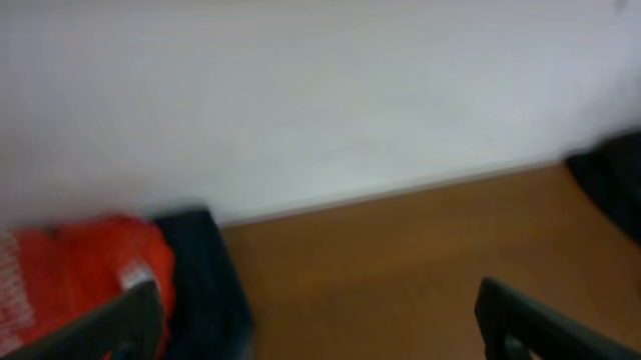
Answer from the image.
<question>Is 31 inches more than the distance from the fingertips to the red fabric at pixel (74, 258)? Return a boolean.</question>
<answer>True</answer>
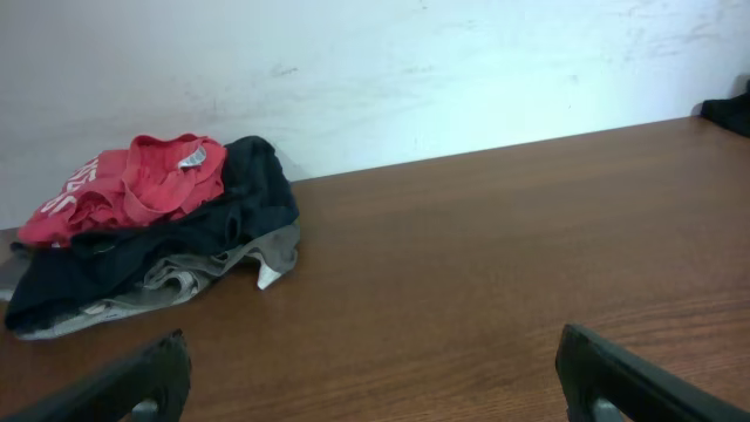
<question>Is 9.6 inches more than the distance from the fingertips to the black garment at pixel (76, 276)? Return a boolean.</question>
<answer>False</answer>
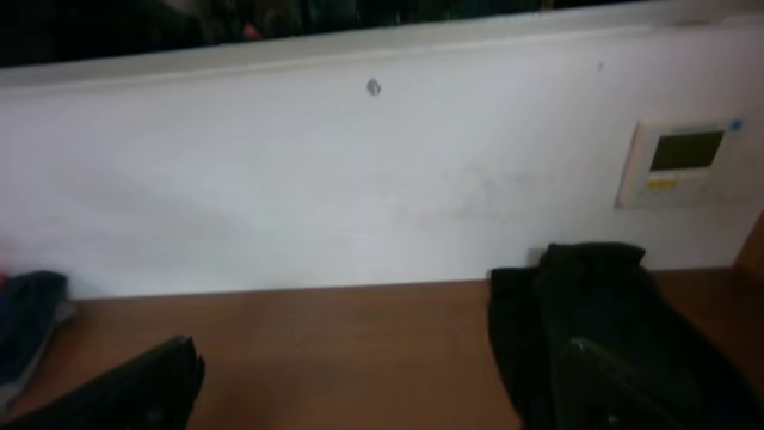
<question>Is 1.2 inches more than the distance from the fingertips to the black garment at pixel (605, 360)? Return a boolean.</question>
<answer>False</answer>
